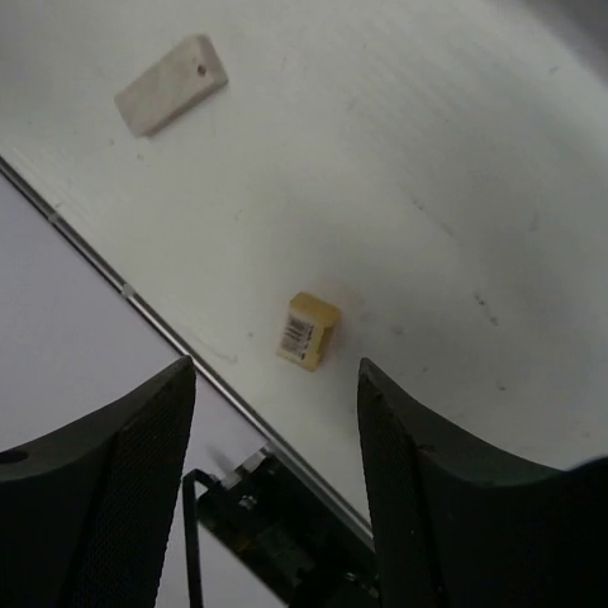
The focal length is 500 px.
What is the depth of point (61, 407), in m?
0.38
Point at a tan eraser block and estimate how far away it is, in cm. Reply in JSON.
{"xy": [188, 75], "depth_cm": 20.9}
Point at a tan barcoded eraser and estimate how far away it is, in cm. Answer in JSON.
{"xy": [312, 322], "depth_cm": 22.8}
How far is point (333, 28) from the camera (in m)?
0.18
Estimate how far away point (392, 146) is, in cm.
19.1
